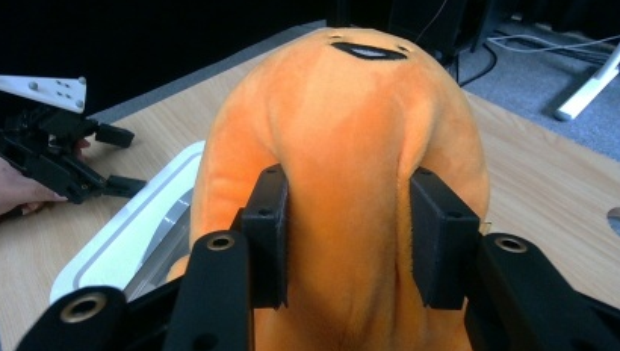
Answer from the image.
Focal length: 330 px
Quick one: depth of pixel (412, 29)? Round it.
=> I'd say 5 ft.
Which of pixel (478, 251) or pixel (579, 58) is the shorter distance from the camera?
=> It's pixel (478, 251).
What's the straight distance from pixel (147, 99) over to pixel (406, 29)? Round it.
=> Straight line: 4 ft.
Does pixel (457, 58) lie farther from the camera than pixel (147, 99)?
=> Yes.
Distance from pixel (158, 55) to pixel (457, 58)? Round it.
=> Just about 5 ft.
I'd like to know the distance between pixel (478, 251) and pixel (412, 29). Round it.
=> That's roughly 5 ft.
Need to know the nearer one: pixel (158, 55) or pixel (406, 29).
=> I'd say pixel (158, 55).
